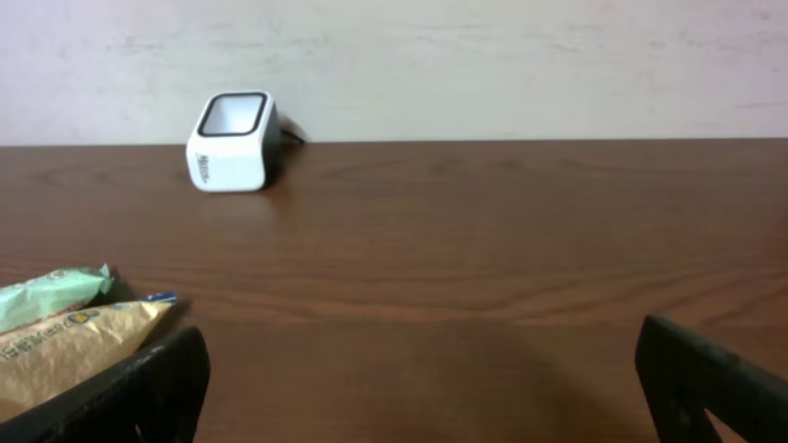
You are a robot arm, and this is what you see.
gripper has to go right for the snack bag at pixel (65, 349)?
Answer: Nope
How far ahead of the fingertips is the snack bag at pixel (65, 349), measured along the gripper's pointing direction? Give it in centimetres.
Answer: The remaining forward travel before the fingers are even with the snack bag at pixel (65, 349) is 12.1 cm.
